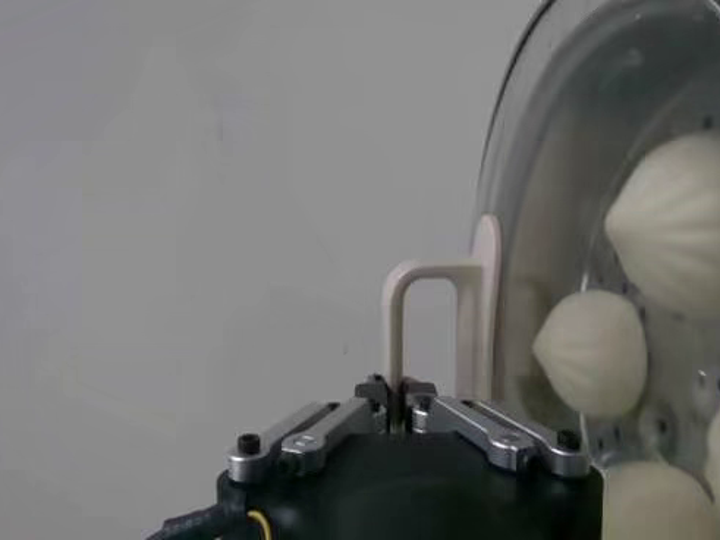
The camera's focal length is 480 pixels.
> If you measured from the camera, would the surface at column 653, row 389 or the surface at column 40, row 162 be closer?
the surface at column 653, row 389
> Using depth, how far is the surface at column 40, row 162 from the surface at column 475, row 57?
461 millimeters
> Please tell me the depth of the surface at column 475, row 57 as seen from the camera.
498 millimeters
> Could you work out the distance between the surface at column 437, row 56 and the surface at column 166, row 27?
276 millimeters
> what is distance of the surface at column 166, row 27 to the camera
487 millimeters
> Could you check if the surface at column 594, row 379 is closer to the camera than 600 millimeters?
yes
> What's the z-distance of the surface at column 437, row 56 from the camera?
496 millimeters
